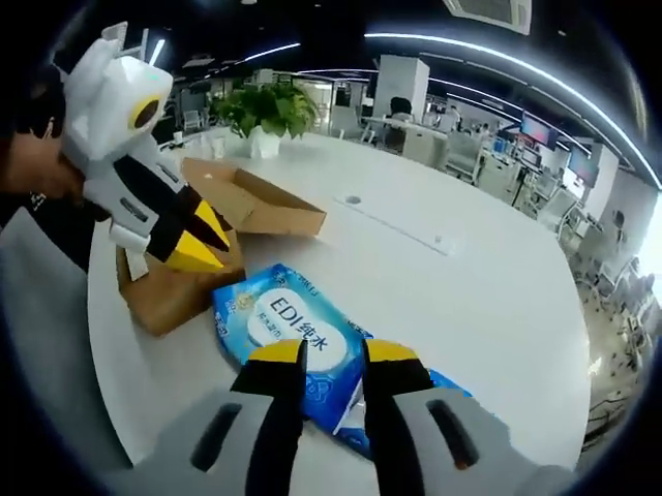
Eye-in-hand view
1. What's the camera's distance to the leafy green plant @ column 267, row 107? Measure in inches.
23.0
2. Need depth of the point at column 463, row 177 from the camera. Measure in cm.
246.6
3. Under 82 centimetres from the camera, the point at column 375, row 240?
Yes.
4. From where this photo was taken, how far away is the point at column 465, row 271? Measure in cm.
34.0
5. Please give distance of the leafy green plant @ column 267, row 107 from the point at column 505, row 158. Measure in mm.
2954
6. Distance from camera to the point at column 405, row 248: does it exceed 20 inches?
No.
